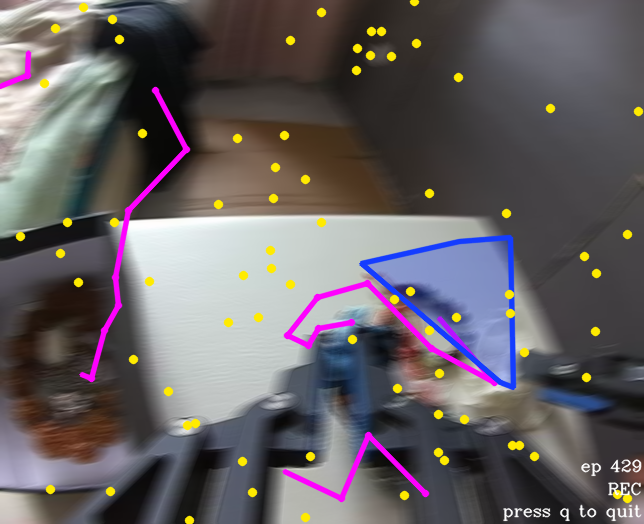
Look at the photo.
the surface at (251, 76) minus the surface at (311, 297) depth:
107.4 cm
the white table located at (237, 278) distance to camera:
17.9 cm
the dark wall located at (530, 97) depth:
47.5 cm
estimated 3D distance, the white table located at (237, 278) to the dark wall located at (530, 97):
70.2 cm
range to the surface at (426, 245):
23.8 cm
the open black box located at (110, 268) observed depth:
10.0 cm
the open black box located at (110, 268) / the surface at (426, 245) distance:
22.2 cm
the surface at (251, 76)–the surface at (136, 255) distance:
144.1 cm
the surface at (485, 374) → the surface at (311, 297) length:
12.9 cm
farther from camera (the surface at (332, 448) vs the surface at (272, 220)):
the surface at (272, 220)
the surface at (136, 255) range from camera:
16.7 cm
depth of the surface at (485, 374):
17.1 cm
